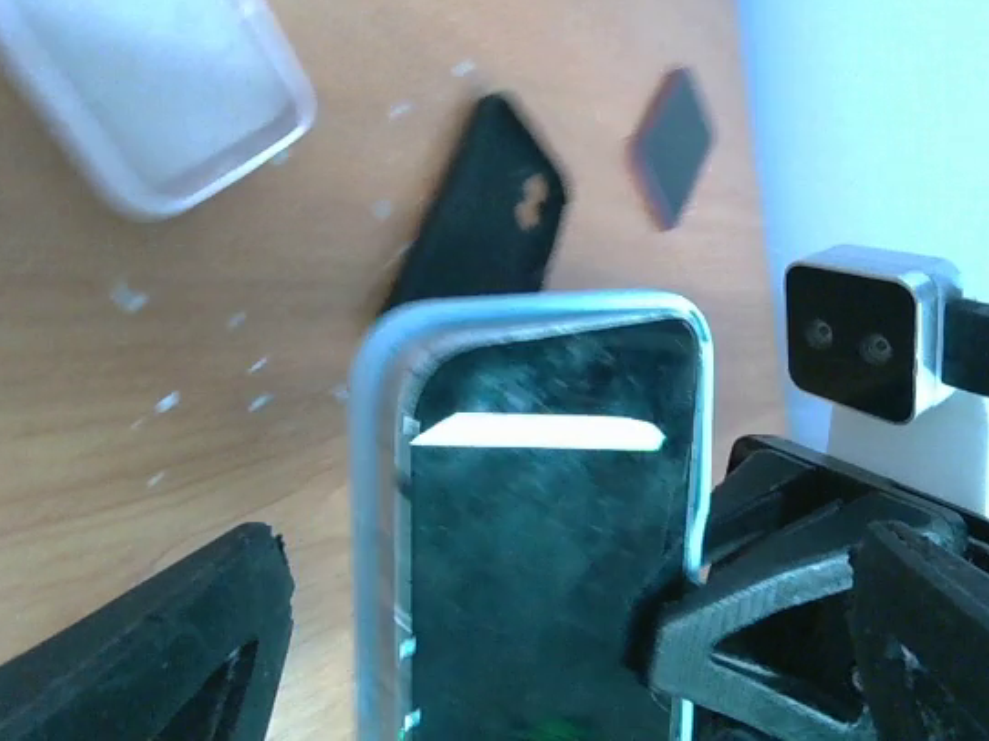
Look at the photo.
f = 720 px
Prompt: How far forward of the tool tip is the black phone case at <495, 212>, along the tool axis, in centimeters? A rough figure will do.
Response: Around 25 centimeters forward.

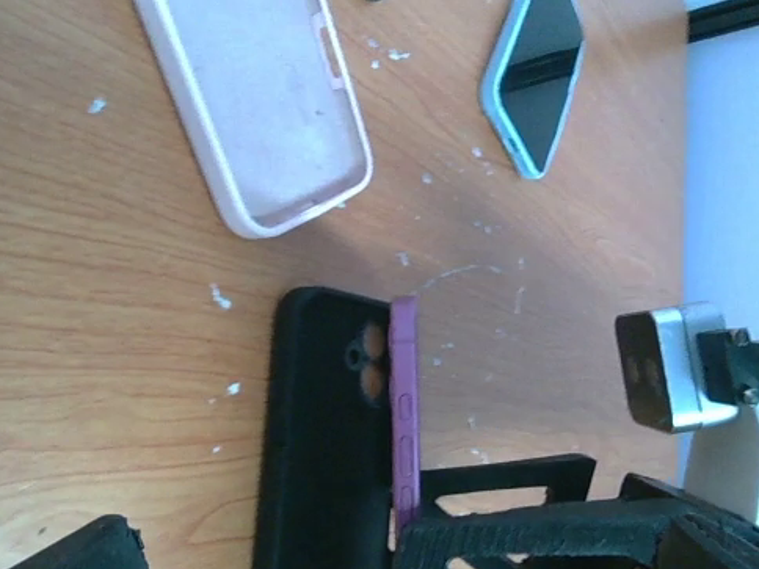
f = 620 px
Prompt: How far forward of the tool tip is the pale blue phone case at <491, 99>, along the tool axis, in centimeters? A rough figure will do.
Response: Around 29 centimeters forward.

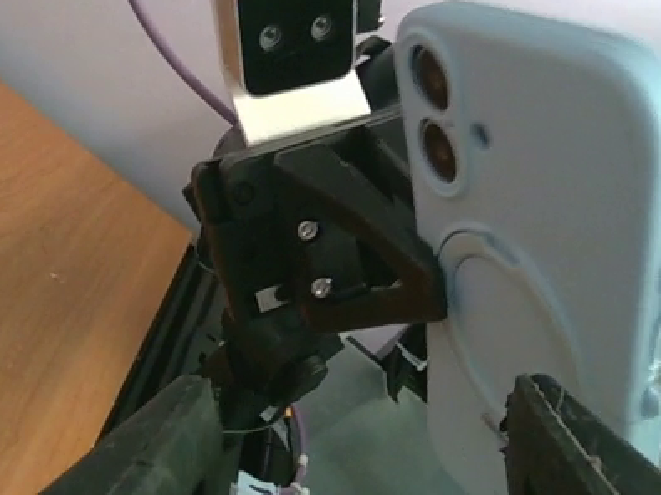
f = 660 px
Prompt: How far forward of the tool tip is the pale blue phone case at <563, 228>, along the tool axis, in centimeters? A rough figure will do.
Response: Around 4 centimeters forward.

